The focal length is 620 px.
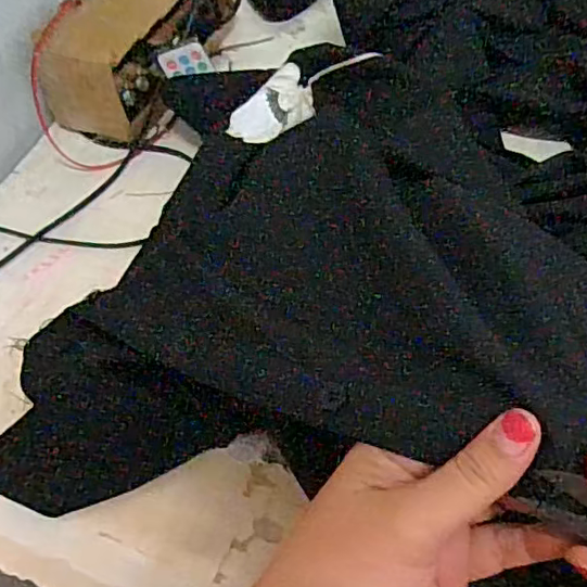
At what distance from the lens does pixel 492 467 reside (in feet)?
0.672

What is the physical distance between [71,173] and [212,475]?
0.887 feet

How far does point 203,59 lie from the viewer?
0.497 metres

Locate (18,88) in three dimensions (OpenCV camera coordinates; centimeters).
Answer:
(-21.1, -15.8, 48.9)

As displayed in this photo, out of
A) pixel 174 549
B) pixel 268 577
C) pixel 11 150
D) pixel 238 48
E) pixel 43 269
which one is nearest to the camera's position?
pixel 268 577

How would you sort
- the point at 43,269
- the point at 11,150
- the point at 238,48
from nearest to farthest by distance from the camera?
the point at 43,269 < the point at 11,150 < the point at 238,48

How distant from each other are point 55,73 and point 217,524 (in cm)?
33.6

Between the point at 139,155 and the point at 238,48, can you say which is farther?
the point at 238,48

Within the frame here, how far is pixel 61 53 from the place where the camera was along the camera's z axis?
0.444 metres

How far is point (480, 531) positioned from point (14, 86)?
0.453 meters

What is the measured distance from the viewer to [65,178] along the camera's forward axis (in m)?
0.486

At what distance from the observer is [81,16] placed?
18.32 inches

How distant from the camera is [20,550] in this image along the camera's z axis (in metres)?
0.341

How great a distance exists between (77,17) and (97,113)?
0.067m

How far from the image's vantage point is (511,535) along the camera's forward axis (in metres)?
0.229

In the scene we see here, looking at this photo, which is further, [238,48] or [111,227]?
[238,48]

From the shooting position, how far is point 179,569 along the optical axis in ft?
1.079

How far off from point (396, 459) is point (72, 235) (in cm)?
32.4

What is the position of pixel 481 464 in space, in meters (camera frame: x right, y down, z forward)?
(0.063, 0.057, 0.206)

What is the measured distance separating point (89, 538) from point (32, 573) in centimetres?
3.2

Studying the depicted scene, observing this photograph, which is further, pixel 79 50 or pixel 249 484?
pixel 79 50

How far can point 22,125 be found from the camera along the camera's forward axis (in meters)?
0.498

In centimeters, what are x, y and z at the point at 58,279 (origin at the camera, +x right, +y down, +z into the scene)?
(-16.3, -1.0, 43.7)
